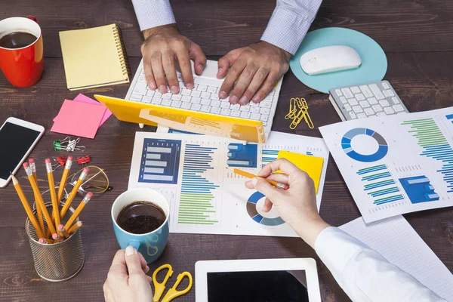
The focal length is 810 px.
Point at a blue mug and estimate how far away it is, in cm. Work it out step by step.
Location: (146, 239)
Edges: (134, 189), (152, 261)
Apparent size = √((152 − 134)² + (261 − 189)²) = 74 px
Actual size ≈ 10.3 cm
Depth = focal length × actual size / apparent size = 810 × 10.3 / 74 = 112.7 cm
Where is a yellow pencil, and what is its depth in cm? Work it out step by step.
Location: (36, 204)
Edges: (32, 158), (43, 231)
Apparent size = √((43 − 32)² + (231 − 158)²) = 74 px
Actual size ≈ 9.8 cm
Depth = focal length × actual size / apparent size = 810 × 9.8 / 74 = 107.3 cm
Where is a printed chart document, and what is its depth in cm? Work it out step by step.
Location: (213, 182)
Edges: (131, 173), (322, 189)
Apparent size = √((322 − 131)² + (189 − 173)²) = 192 px
Actual size ≈ 29.3 cm
Depth = focal length × actual size / apparent size = 810 × 29.3 / 192 = 123.6 cm
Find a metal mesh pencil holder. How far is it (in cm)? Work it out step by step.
Location: (57, 253)
Edges: (35, 209), (66, 279)
Apparent size = √((66 − 35)² + (279 − 209)²) = 77 px
Actual size ≈ 10.5 cm
Depth = focal length × actual size / apparent size = 810 × 10.5 / 77 = 110.5 cm
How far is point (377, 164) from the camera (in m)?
1.27
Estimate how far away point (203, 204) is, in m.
1.22
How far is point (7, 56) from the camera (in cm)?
128.7
